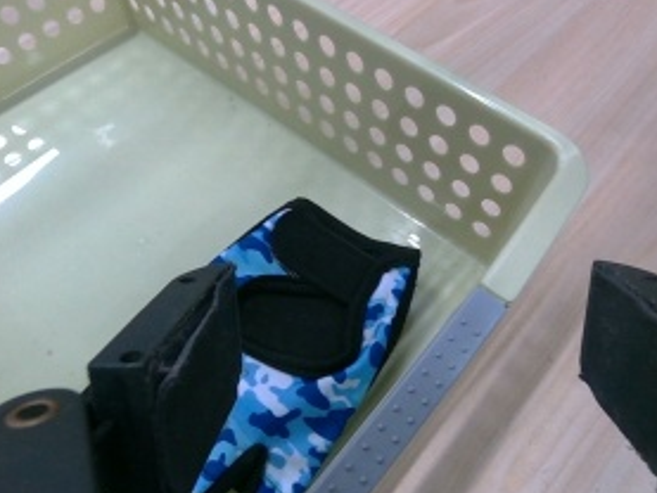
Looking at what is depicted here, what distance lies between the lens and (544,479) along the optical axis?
0.623ft

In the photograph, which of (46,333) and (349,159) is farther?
(349,159)

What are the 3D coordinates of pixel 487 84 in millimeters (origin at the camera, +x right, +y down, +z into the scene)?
(94, -96, 299)

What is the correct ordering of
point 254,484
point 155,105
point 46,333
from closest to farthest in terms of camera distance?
1. point 254,484
2. point 46,333
3. point 155,105

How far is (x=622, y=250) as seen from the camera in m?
0.239

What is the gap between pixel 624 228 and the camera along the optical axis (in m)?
0.245

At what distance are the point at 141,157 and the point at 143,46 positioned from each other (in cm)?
8.6

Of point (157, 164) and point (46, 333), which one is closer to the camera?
point (46, 333)

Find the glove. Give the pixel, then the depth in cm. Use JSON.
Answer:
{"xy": [314, 340], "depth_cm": 19.6}

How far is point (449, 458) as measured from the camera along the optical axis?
0.641 feet

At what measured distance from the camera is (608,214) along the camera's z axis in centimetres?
25.0

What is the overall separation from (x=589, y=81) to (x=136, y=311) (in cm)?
28.1

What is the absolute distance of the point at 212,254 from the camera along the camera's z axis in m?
0.246

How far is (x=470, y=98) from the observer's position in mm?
181

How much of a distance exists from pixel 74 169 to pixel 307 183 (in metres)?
0.119

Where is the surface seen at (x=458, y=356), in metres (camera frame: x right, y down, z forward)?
(0.034, 0.029, 0.132)

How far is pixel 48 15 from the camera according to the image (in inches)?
11.66

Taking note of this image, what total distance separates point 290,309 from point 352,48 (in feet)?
0.352
